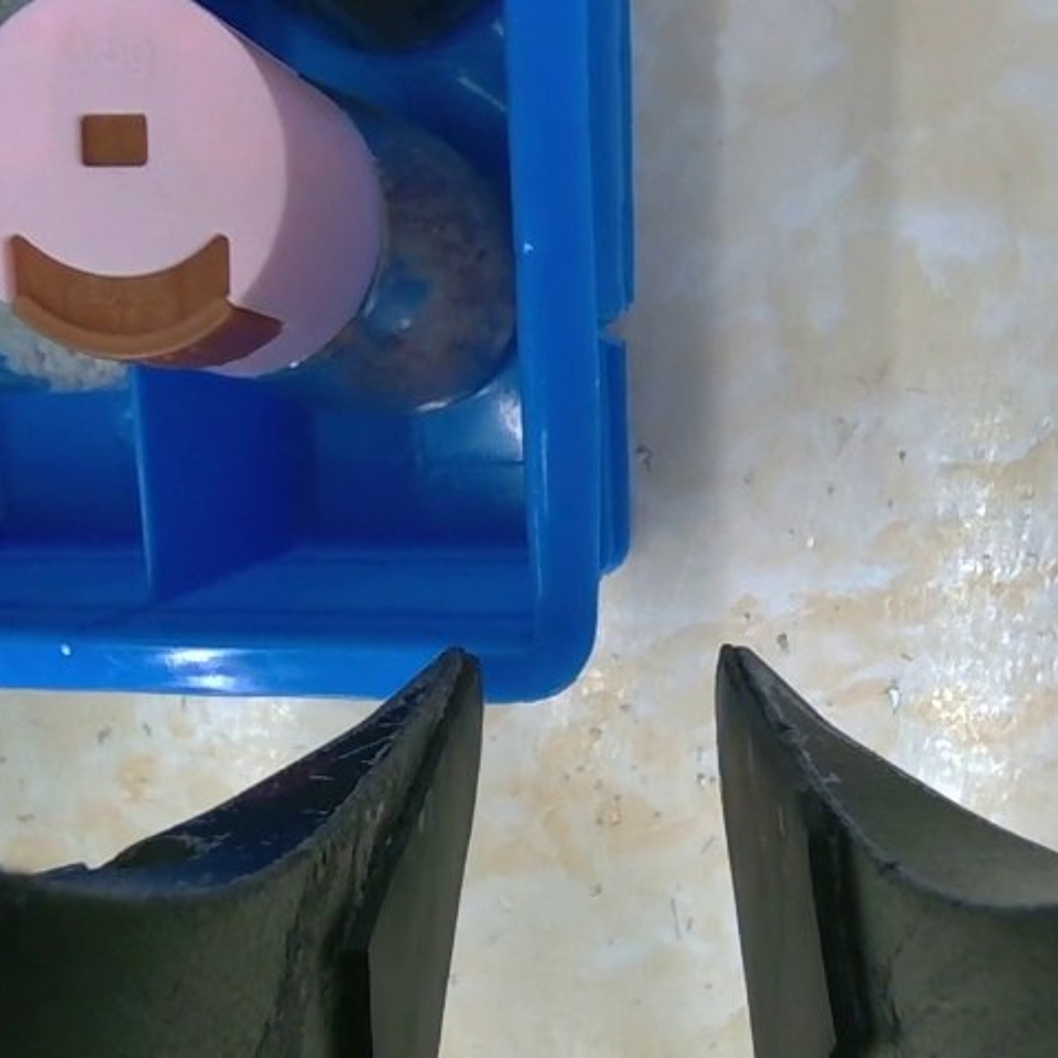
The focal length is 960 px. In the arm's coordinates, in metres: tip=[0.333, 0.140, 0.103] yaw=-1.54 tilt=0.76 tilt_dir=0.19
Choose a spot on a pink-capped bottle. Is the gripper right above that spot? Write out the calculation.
Pink-capped bottle: pixel (223, 225)
Going straight down, the gripper lands at: (603, 660)
Error right in the image ~ -0.044 m
Error up in the image ~ 0.062 m
Image right, in the arm's axes = (cos(yaw), sin(yaw)) = (cos(-1.54), sin(-1.54)) = (0.031, -1.000)
Image up, in the arm's axes = (-sin(yaw), cos(yaw)) = (1.000, 0.031)
Move = error right * image right + error up * image up = -0.044 * (0.031, -1.000) + 0.062 * (1.000, 0.031) = (0.061, 0.046) m
Goal = tip + move = (0.333, 0.140) + (0.061, 0.046) = (0.394, 0.186) m
Distance to move = sqrt(0.061**2 + 0.046**2) = 0.076 m
Lined up (within 0.02 m)? 0.076 >= 0.02, so no
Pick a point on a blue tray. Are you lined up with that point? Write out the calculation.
Blue tray: pixel (173, 534)
Going straight down, the gripper lands at: (603, 660)
Error right in the image ~ -0.090 m
Error up in the image ~ 0.016 m
Image right, in the arm's axes = (cos(yaw), sin(yaw)) = (cos(-1.54), sin(-1.54)) = (0.031, -1.000)
Image up, in the arm's axes = (-sin(yaw), cos(yaw)) = (1.000, 0.031)
Move = error right * image right + error up * image up = -0.090 * (0.031, -1.000) + 0.016 * (1.000, 0.031) = (0.013, 0.090) m
Goal = tip + move = (0.333, 0.140) + (0.013, 0.090) = (0.346, 0.230) m
Distance to move = sqrt(0.013**2 + 0.090**2) = 0.091 m
Lined up (within 0.02 m)? 0.091 >= 0.02, so no
